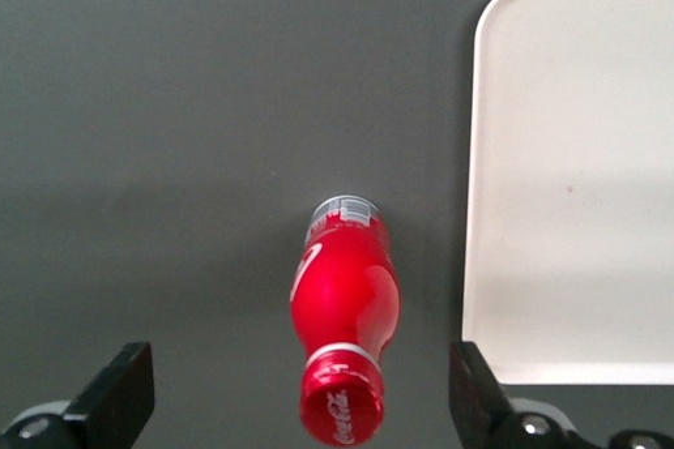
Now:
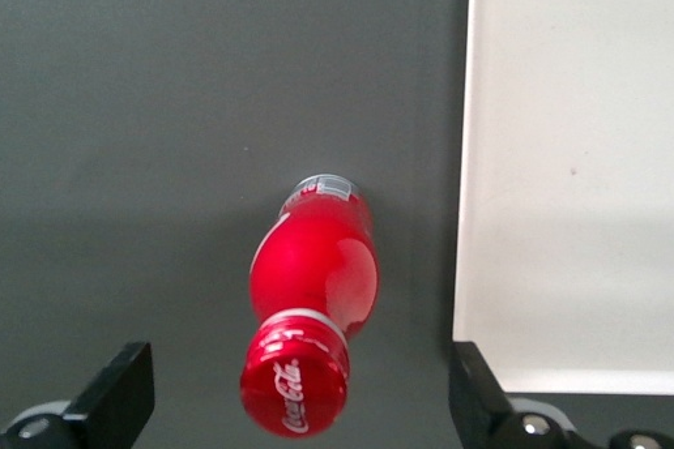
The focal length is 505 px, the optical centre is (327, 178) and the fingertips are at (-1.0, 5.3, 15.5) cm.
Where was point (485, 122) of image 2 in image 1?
[490, 146]
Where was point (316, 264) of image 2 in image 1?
[350, 297]
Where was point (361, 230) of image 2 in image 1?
[382, 255]
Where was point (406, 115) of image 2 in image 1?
[418, 140]
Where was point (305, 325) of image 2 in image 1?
[348, 359]
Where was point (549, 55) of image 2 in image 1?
[548, 86]
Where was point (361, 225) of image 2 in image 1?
[382, 249]
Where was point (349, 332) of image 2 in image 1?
[380, 356]
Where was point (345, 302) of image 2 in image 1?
[376, 330]
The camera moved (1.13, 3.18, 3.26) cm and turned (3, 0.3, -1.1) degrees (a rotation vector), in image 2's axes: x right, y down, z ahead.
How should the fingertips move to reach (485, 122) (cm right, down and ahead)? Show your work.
In image 1: (490, 146)
Lens distortion: small
With the camera's turn undone = (490, 146) rotated by (-3, -0.3, 1.1) degrees = (487, 176)
Parallax in y = 176 - 122 = 54 px
Pixels from centre = 176 - 178 = -2 px
Depth = (focal length * move down - pixels from centre * move ahead) / parallax = (505 * 3.18 - (-2) * 3.26) / 54 = (1605.9 - (-6.52)) / 54 = 1612.42 / 54 = 29.9 cm
Right of the camera = (x - centre x) * depth / focal length = (485 - 327) * 29.9 / 505 = 9.4 cm
Down from the camera = (y - centre y) * depth / focal length = (122 - 178) * 29.9 / 505 = -3.3 cm
Offset = (right, down, depth) - fingertips = (9.4, -3.3, 29.9) - (-1.0, 5.3, 15.5) = (10.4, -8.6, 14.4) cm
Between the fingers? no
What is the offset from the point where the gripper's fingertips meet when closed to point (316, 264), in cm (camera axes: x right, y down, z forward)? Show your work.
In image 1: (350, 297)
Lens distortion: small
With the camera's turn undone = (350, 297) rotated by (-3, -0.3, 1.1) degrees = (345, 326)
Parallax in y = 326 - 264 = 62 px
Pixels from centre = 326 - 178 = 148 px
Depth = (focal length * move down - pixels from centre * move ahead) / parallax = (505 * 3.18 - 148 * 3.26) / 62 = (1605.9 - 482.48) / 62 = 1123.42 / 62 = 18.1 cm
Right of the camera = (x - centre x) * depth / focal length = (316 - 327) * 18.1 / 505 = -0.4 cm
Down from the camera = (y - centre y) * depth / focal length = (264 - 178) * 18.1 / 505 = 3.1 cm
Offset = (right, down, depth) - fingertips = (-0.4, 3.1, 18.1) - (-1.0, 5.3, 15.5) = (0.6, -2.2, 2.6) cm
Between the fingers? no
